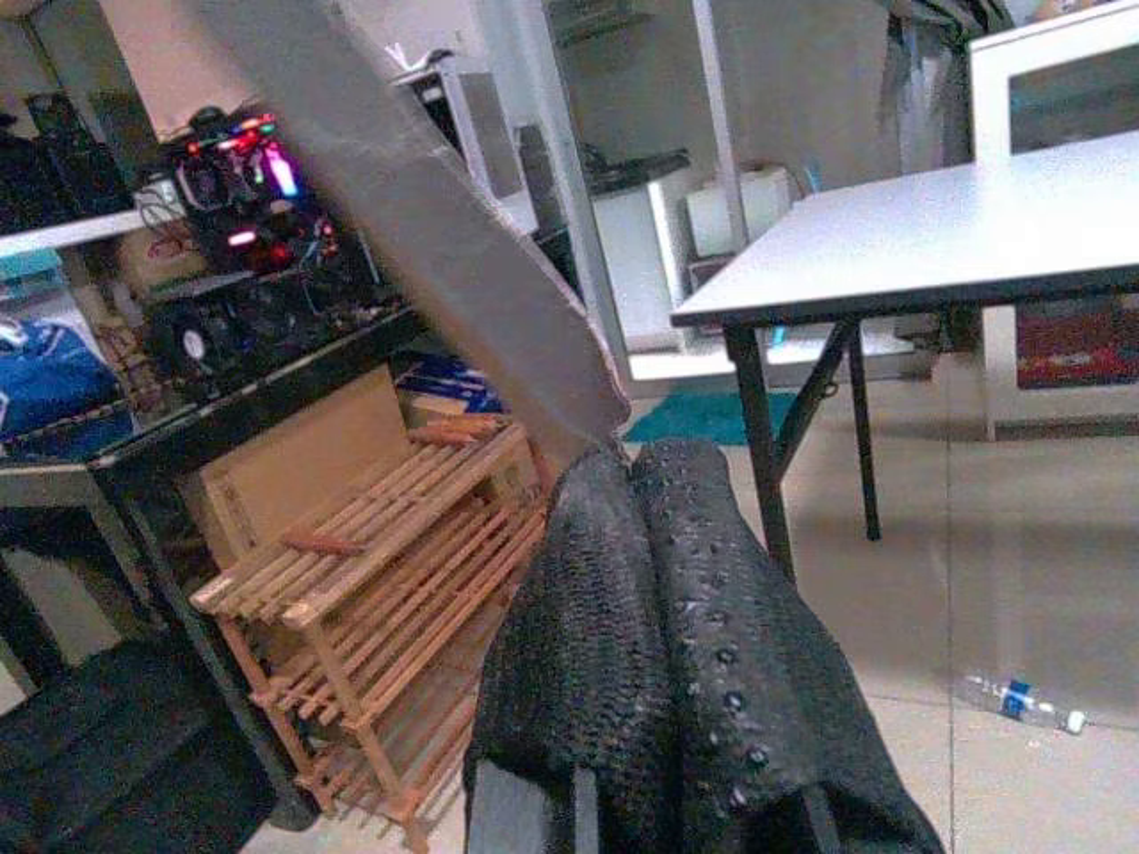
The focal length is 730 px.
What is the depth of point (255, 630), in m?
1.03
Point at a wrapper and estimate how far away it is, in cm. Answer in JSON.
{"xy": [424, 209], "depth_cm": 10.0}
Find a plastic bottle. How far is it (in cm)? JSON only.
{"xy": [1025, 700], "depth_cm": 103.6}
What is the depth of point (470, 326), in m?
0.10
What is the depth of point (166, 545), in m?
1.00
